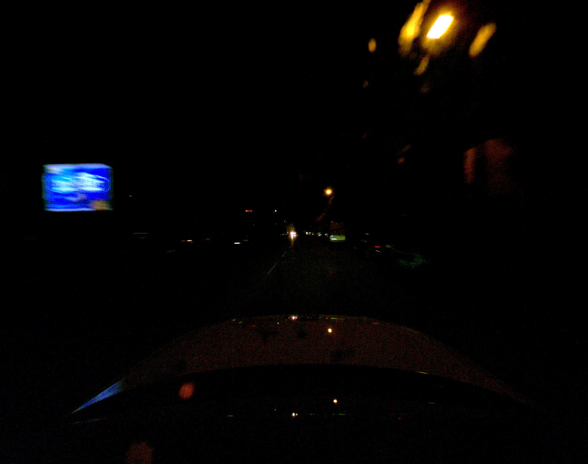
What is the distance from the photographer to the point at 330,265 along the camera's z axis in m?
9.40

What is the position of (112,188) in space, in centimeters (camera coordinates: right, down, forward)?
(-1019, -227, 1208)

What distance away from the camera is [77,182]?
39.9 feet

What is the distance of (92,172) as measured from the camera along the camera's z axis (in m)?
12.1

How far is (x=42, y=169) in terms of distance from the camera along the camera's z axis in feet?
41.8

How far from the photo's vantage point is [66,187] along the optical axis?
12.2 metres

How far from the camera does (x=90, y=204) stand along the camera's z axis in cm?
1215

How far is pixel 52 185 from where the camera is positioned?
39.9 feet

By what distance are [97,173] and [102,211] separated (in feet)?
7.10

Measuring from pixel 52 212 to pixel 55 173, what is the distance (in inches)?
84.7

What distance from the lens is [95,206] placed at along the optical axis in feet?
39.8

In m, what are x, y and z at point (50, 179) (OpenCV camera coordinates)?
(-13.73, -2.80, 12.17)

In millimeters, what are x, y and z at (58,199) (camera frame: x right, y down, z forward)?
(-13306, -1738, 12205)

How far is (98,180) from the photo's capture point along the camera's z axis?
478 inches
